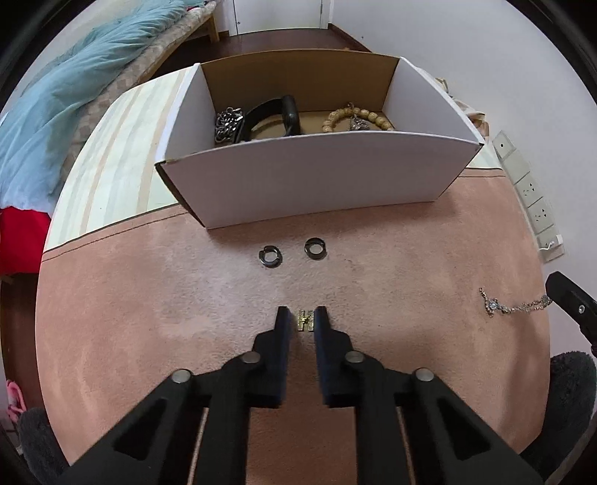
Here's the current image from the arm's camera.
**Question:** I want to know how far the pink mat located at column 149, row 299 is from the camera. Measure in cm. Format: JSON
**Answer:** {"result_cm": 13.0}

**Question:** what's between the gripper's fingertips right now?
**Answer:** a small gold-coloured item

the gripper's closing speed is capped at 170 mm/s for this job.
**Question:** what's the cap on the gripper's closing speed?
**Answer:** the closing speed is capped at 170 mm/s.

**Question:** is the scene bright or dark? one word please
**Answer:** bright

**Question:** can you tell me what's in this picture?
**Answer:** a gripper reaches toward a small gold-coloured item on a pinkish-brown mat, with two dark rings, a silver chain and an open white box of jewelry-like items nearby.

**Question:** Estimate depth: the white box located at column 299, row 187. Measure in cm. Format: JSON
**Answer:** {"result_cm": 12.1}

